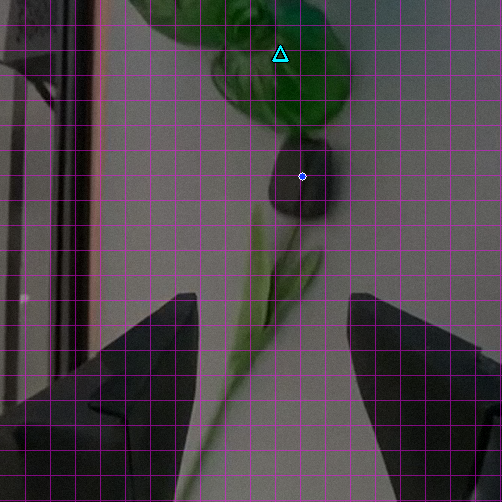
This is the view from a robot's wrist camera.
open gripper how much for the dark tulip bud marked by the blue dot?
I'd say 3.4 cm.
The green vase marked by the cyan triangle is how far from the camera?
Close to 24.0 cm.
